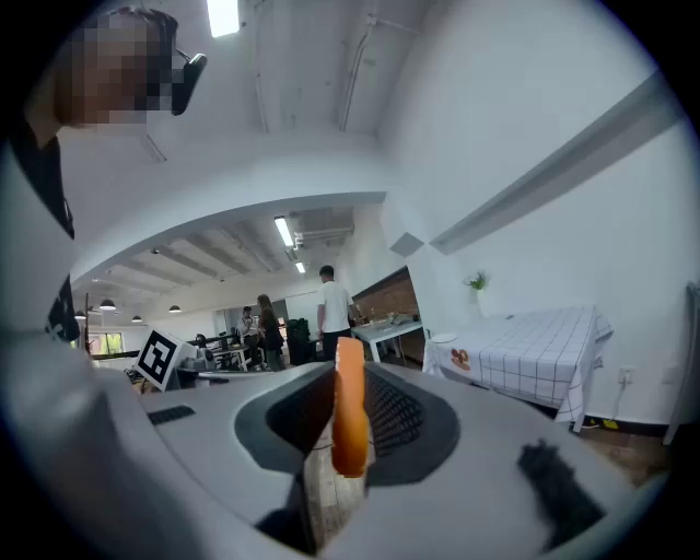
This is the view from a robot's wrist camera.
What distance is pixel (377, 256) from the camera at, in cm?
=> 272.1 centimetres.
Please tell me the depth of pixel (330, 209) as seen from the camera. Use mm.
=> 3389 millimetres.
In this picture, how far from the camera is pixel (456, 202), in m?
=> 0.994 metres.
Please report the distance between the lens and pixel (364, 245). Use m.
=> 3.256 metres.
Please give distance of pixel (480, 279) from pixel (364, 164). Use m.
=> 1.614 metres.
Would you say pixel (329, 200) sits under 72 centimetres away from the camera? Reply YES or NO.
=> NO.
